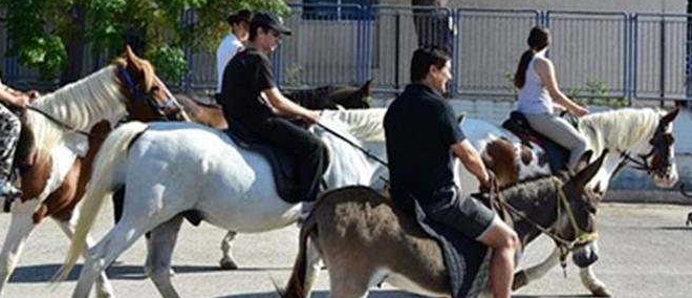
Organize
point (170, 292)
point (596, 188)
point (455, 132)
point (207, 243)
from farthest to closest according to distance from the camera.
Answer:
point (207, 243) → point (596, 188) → point (170, 292) → point (455, 132)

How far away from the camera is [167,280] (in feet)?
25.9

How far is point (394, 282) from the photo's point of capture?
659 cm

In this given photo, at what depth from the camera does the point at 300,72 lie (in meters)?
22.0

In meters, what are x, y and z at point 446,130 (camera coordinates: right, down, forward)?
(0.59, -0.11, 6.41)

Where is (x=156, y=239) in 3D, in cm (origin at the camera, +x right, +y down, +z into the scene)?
(-139, 67, 795)

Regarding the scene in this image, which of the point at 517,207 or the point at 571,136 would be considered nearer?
the point at 517,207

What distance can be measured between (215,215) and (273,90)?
3.24ft

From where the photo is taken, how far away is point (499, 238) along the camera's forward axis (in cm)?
651

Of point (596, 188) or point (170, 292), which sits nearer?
point (170, 292)

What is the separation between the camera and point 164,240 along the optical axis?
7.96 meters

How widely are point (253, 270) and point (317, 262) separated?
13.9 feet

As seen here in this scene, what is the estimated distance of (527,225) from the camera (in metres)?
7.15

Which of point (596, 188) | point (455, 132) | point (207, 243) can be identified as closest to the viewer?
point (455, 132)

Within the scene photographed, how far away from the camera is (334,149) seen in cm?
834

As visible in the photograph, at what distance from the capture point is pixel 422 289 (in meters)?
6.51

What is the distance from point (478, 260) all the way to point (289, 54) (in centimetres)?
1612

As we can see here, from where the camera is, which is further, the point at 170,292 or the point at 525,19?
the point at 525,19

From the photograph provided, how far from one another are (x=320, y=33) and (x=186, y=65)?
359 cm

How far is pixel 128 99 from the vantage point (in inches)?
343

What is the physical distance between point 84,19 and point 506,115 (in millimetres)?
7918

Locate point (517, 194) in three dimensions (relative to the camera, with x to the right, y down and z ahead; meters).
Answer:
(1.12, 0.30, 7.20)

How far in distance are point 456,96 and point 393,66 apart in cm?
218
